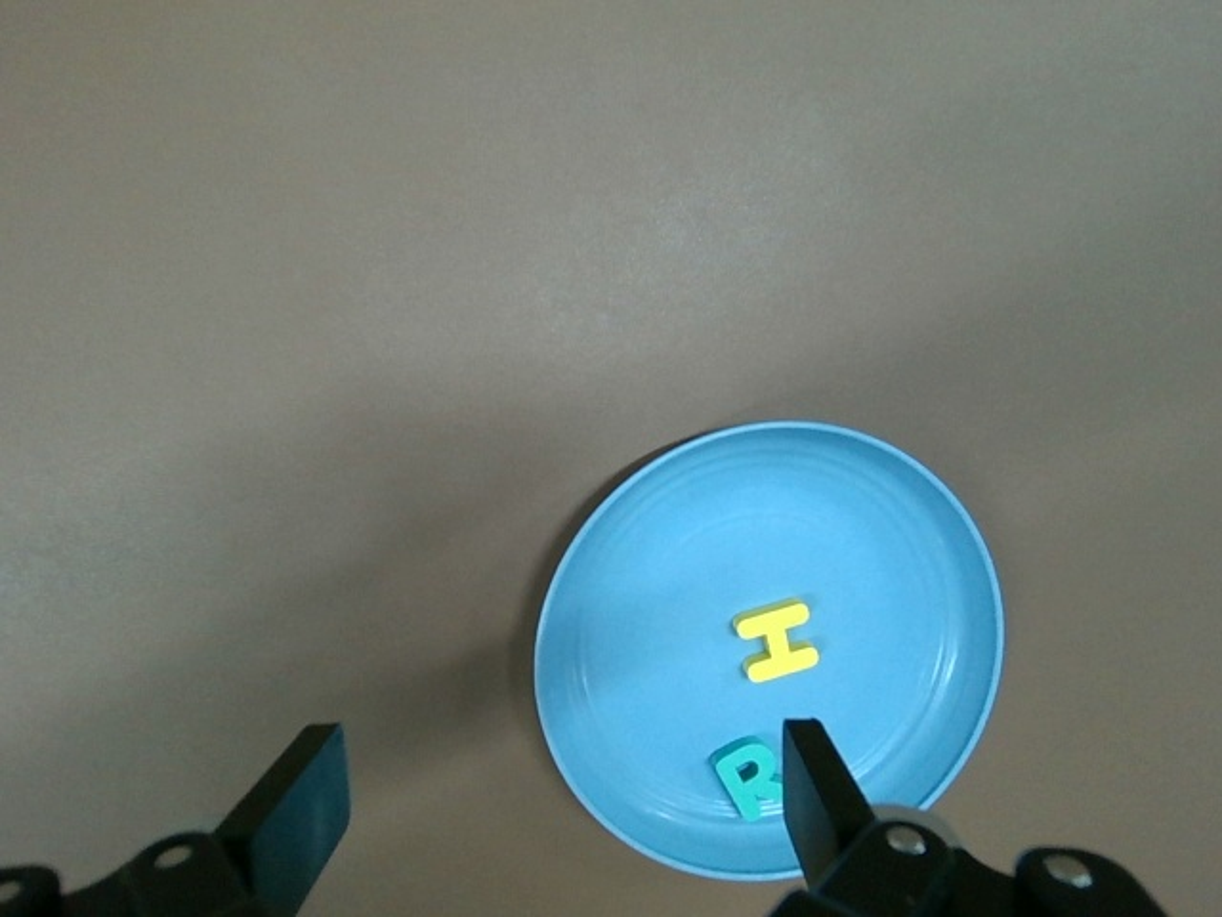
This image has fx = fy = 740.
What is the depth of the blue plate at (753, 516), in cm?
30.3
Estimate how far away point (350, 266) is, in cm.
28.8
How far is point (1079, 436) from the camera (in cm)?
33.0
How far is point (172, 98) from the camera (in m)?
0.273
